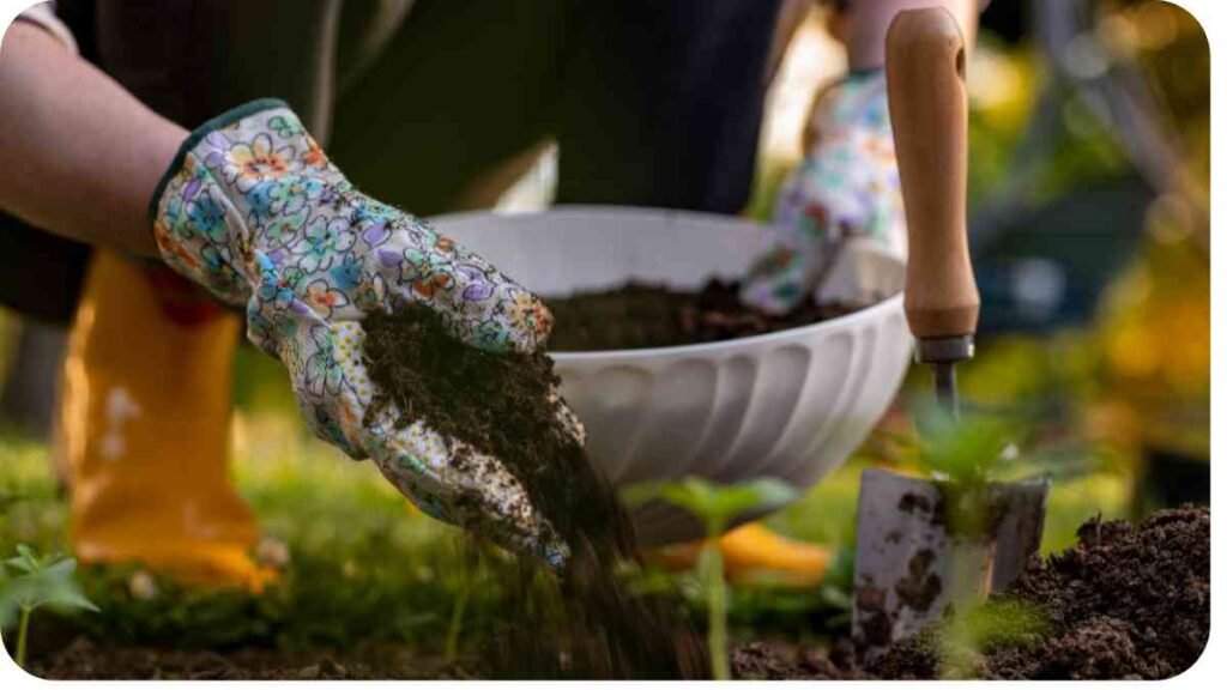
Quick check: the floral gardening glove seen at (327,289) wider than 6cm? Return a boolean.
true
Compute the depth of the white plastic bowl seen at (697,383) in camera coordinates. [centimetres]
108.5cm
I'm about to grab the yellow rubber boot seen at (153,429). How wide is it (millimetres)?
123mm
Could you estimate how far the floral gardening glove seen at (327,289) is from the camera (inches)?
38.3in
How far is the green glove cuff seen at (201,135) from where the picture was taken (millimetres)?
1011mm
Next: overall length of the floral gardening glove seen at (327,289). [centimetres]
26.4cm
